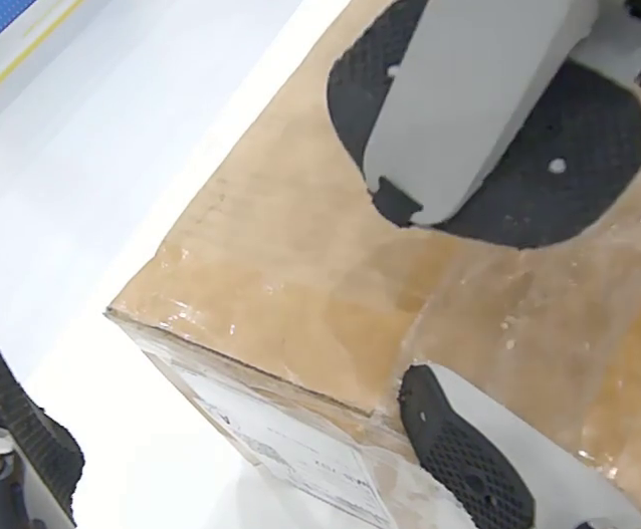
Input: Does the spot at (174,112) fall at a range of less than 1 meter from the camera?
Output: No
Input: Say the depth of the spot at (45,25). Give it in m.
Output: It's about 2.89 meters away.
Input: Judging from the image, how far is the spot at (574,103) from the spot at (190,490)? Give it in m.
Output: The distance is about 0.26 meters.
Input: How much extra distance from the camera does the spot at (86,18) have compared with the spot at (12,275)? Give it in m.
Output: The spot at (86,18) is 1.30 meters farther back.
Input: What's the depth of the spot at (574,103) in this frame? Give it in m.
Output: 0.11 meters or so.
